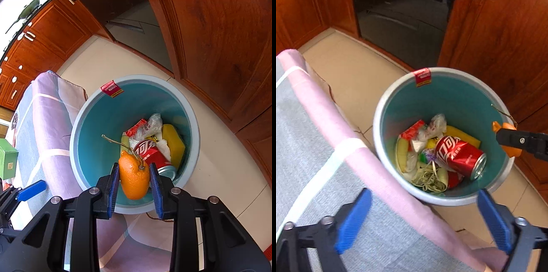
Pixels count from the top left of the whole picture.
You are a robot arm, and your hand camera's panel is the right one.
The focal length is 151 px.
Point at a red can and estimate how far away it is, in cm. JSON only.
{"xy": [461, 156], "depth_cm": 26.6}
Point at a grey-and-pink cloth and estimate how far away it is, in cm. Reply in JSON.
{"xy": [313, 148], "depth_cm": 13.2}
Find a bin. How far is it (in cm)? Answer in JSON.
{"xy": [447, 200], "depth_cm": 18.7}
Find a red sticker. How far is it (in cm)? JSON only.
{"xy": [423, 76], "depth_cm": 24.6}
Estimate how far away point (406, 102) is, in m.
0.281
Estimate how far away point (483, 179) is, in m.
0.247
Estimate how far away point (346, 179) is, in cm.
12.9
